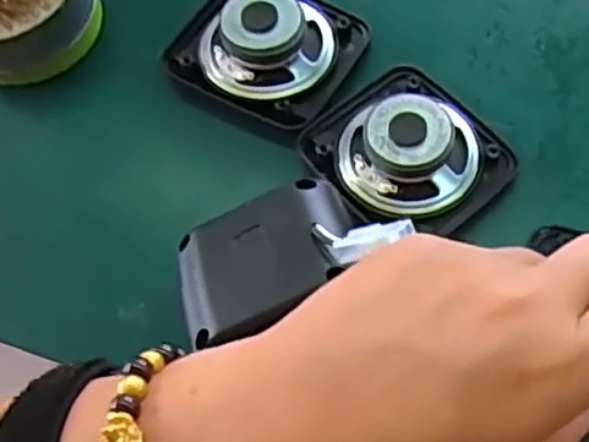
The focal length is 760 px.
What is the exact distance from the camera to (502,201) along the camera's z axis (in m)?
0.295

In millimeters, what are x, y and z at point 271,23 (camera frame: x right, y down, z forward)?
(-7, -79, 323)

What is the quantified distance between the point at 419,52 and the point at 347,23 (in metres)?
0.034

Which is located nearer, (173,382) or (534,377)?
(534,377)

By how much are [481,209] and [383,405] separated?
130 mm

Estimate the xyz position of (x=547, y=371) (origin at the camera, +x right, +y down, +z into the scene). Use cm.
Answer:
(6.4, 3.8, 18.3)

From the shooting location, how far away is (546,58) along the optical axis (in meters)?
0.323

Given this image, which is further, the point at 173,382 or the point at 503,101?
the point at 503,101

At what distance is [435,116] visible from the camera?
29.3 centimetres

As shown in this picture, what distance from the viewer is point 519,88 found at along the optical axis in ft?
1.046

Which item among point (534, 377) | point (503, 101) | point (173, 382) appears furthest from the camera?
point (503, 101)

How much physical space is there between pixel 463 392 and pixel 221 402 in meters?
0.061

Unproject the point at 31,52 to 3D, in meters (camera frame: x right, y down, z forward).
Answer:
(-0.106, -0.069, 0.350)

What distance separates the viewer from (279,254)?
264mm

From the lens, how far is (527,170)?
0.300 meters

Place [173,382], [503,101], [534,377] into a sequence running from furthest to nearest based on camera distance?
1. [503,101]
2. [173,382]
3. [534,377]

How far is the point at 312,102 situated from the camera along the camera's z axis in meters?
0.322

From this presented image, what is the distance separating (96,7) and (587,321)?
0.262 m

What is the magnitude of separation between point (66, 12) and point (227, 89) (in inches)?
2.96

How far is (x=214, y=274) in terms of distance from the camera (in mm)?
270

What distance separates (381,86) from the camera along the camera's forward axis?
0.325 metres

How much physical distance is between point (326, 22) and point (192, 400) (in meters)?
0.199
